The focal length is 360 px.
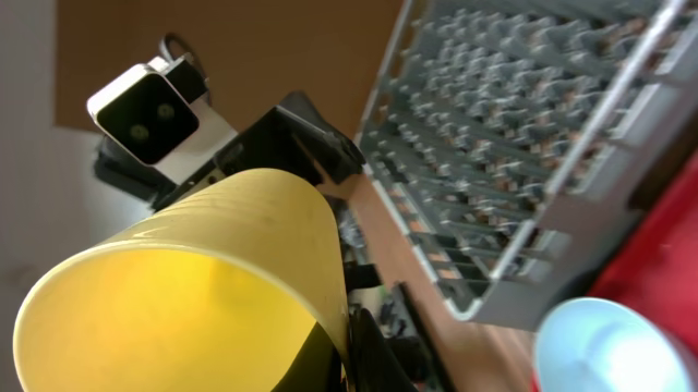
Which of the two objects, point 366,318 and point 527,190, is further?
point 527,190

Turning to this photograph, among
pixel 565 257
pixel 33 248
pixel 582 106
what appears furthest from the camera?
pixel 33 248

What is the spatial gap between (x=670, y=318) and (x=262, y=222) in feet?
1.158

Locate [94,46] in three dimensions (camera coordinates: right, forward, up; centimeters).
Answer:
(-50.9, 71.0, 30.3)

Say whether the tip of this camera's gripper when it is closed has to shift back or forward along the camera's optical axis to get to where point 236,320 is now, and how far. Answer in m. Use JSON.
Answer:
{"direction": "forward", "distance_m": 0.031}

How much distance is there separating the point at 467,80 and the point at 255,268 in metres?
0.569

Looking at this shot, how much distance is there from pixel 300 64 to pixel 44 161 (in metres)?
1.246

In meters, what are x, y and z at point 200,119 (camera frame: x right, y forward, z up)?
(-0.089, 0.217, 0.047)

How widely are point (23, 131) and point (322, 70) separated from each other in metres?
1.247

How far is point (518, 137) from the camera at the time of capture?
1.480 feet

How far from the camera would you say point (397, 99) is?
694 mm

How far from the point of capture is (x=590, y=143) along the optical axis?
0.271m

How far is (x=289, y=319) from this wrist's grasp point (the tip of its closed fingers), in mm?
39

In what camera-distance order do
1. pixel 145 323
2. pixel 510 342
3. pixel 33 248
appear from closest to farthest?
1. pixel 145 323
2. pixel 510 342
3. pixel 33 248

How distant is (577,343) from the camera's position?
0.333 meters

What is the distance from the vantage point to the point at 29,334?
0.079 m

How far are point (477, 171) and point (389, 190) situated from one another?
16.8 centimetres

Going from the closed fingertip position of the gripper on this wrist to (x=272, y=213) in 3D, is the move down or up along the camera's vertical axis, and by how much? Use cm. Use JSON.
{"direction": "up", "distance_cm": 3.0}

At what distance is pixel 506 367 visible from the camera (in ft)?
1.377

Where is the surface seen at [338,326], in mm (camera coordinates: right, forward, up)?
(-1, 76, -28)

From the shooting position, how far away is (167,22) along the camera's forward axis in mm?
699

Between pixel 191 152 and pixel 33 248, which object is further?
pixel 33 248

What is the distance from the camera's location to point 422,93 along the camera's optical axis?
2.174 ft

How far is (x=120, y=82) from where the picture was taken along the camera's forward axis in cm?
19.7

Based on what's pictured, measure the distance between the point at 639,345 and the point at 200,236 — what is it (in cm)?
37.7

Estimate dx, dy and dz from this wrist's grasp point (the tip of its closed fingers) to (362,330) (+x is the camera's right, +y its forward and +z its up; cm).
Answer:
(0.4, -1.8, 0.5)

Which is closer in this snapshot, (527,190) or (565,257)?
(565,257)
